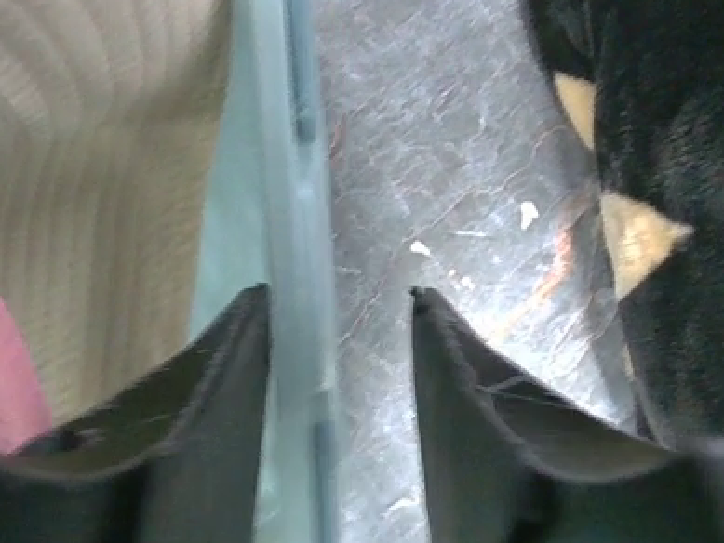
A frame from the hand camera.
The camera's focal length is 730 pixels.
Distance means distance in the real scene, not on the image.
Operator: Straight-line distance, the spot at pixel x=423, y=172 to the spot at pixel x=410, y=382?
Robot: They're about 8.8cm apart.
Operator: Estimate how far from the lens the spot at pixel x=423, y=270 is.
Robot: 30.6cm or so.
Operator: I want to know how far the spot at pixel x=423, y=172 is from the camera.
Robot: The depth is 30.5cm.
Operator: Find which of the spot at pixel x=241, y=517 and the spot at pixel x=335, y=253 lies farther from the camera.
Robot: The spot at pixel x=335, y=253 sits farther back.
